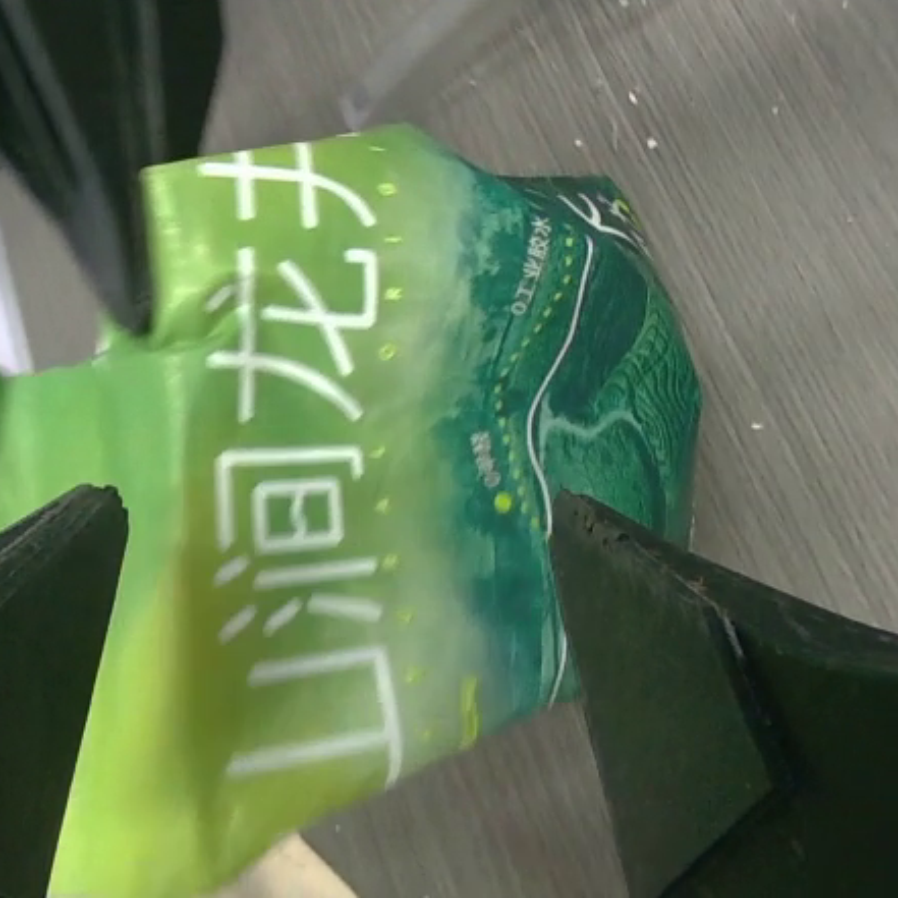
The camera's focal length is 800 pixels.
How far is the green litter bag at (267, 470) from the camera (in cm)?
18.2
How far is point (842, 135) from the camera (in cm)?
28.1
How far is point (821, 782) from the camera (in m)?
0.07
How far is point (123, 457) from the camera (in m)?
0.18
